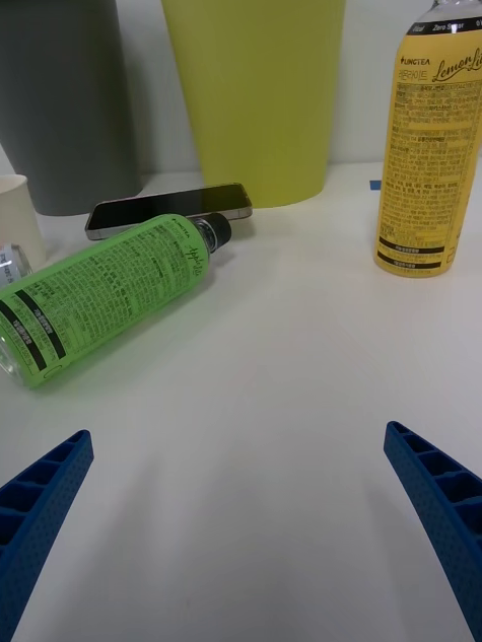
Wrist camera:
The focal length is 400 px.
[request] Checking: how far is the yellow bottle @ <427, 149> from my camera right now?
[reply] 26.4cm
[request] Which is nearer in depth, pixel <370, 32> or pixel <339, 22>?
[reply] Pixel <339, 22>
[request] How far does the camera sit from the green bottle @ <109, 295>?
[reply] 25.8cm
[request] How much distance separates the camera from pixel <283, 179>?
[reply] 46.0cm
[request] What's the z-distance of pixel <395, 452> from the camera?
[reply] 13.6cm
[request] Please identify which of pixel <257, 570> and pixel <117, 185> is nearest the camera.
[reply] Pixel <257, 570>
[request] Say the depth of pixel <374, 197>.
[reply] 47.5cm
